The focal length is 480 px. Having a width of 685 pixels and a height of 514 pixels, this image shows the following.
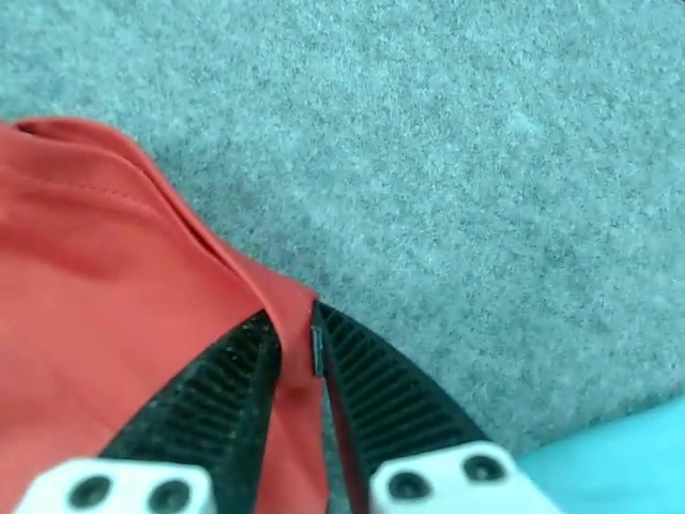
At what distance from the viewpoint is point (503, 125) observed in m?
0.197

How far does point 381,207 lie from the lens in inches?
7.03

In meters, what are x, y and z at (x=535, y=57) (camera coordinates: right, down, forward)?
(0.083, -0.081, 0.205)

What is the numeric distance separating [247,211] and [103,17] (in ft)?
0.256

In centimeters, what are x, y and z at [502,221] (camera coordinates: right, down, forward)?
(6.5, -1.1, 19.2)

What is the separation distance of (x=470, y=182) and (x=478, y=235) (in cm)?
2.1

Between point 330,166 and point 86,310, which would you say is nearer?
point 86,310

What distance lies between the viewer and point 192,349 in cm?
14.6

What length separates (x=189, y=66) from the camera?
165 millimetres

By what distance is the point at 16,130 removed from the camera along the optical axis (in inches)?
5.64

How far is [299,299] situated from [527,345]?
3.88 inches

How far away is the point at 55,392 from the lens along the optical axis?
13.8 centimetres

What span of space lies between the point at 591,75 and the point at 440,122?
7.8 centimetres

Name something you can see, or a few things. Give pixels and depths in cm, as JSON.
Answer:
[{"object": "red shirt", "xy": [107, 278], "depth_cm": 14.6}]

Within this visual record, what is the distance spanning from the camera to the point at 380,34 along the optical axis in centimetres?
18.6

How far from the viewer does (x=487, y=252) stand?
0.617ft

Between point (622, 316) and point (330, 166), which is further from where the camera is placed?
point (622, 316)

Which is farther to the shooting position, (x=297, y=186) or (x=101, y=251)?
(x=297, y=186)
